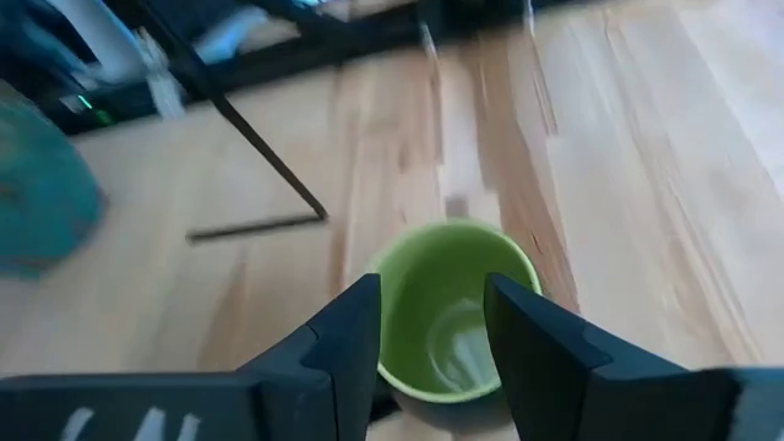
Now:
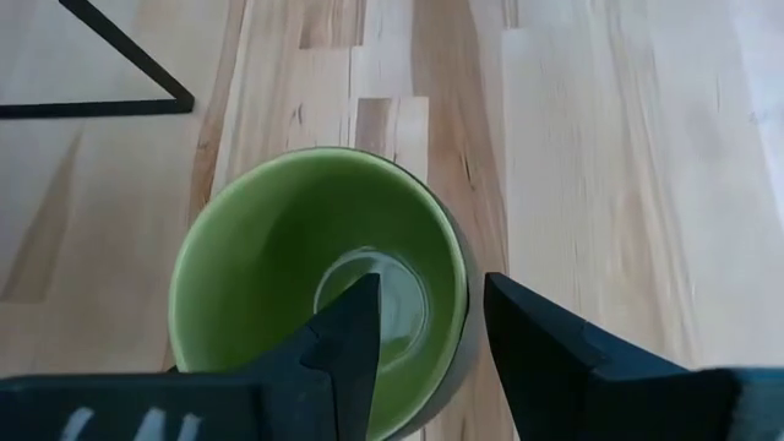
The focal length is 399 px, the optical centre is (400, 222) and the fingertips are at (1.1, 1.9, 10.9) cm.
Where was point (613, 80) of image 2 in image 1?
[640, 163]
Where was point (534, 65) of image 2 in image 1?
[575, 160]
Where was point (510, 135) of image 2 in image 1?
[564, 211]
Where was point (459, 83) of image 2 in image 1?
[519, 179]
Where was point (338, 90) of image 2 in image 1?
[429, 194]
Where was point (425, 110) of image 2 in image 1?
[496, 201]
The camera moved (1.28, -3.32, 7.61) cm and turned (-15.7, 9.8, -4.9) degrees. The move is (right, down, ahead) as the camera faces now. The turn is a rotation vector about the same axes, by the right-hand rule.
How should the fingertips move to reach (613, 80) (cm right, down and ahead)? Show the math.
Match in image 1: (640, 163)
Lens distortion: small
Without the rotation = (640, 163) rotated by (15.7, -9.8, 4.9) degrees = (577, 72)
Parallax in x = 577 − 613 = -36 px
Pixels from centre = 577 − 400 = 177 px
Depth = (focal length × move right − pixels from centre × move ahead) ÷ parallax = (399 × 1.28 − 177 × 7.61) ÷ (-36) = (510.72 − 1346.97) ÷ (-36) = -836.25 ÷ (-36) = 23.2 cm
Right of the camera ≈ 12.5 cm
Down from the camera ≈ -8.4 cm
Offset = (right, down, depth) − fingertips = (12.5, -8.4, 23.2) − (1.1, 1.9, 10.9) = (11.4, -10.3, 12.3) cm
Between the fingers? no
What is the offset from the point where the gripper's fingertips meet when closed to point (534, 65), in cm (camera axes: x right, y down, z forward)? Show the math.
Match in image 1: (575, 160)
Lens distortion: small
Without the rotation = (575, 160) rotated by (15.7, -9.8, 4.9) degrees = (518, 61)
Parallax in x = 518 − 534 = -16 px
Pixels from centre = 518 − 400 = 118 px
Depth = (focal length × move right − pixels from centre × move ahead) ÷ parallax = (399 × 1.28 − 118 × 7.61) ÷ (-16) = (510.72 − 897.98) ÷ (-16) = -387.26 ÷ (-16) = 24.2 cm
Right of the camera = (x − centre x) × depth ÷ focal length = (534 − 400) × 24.2 ÷ 399 = 8.1 cm
Down from the camera = (y − centre y) × depth ÷ focal length = (65 − 222) × 24.2 ÷ 399 = -9.5 cm
Offset = (right, down, depth) − fingertips = (8.1, -9.5, 24.2) − (1.1, 1.9, 10.9) = (7.0, -11.4, 13.3) cm
Between the fingers? no
